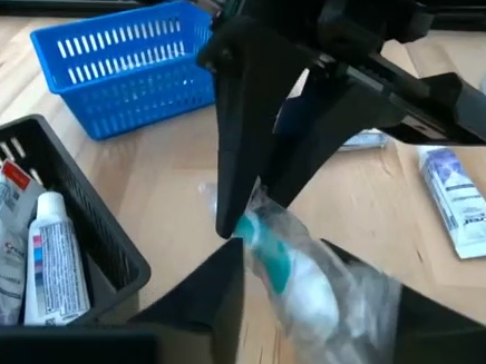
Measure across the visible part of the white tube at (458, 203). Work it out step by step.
Physical size ≈ 3.0 cm
Edges: (442, 214), (478, 190)
Apparent size = √((478 - 442)² + (214 - 190)²) = 43 px
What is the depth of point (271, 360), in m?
0.18
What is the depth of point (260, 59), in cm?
12.6
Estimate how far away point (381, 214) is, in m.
0.25
